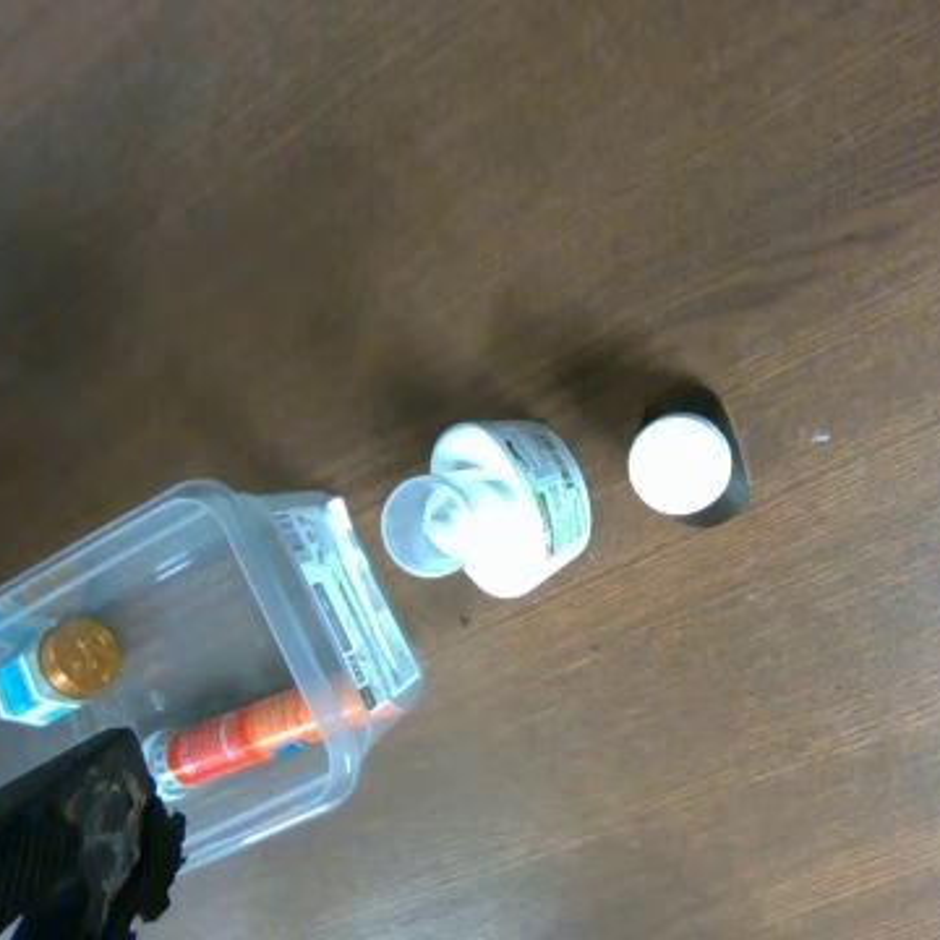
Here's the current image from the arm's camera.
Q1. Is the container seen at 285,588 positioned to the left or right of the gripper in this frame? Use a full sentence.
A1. For alignment with the container seen at 285,588, the direction of travel is left.

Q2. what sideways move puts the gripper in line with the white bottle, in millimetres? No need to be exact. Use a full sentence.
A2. To line the gripper up with the white bottle, it needs to move 22 millimeters to the left.

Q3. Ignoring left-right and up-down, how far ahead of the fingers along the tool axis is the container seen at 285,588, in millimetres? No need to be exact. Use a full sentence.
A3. The forward distance from the fingertips along the tool axis to the container seen at 285,588 is 195 millimeters.

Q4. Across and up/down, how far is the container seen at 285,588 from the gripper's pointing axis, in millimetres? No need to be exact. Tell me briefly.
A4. Shift 101 millimeters to the left and 101 millimeters down.

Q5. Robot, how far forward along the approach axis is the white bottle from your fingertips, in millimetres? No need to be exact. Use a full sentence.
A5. The fingertips would draw level with the white bottle after a forward move of 169 millimeters.

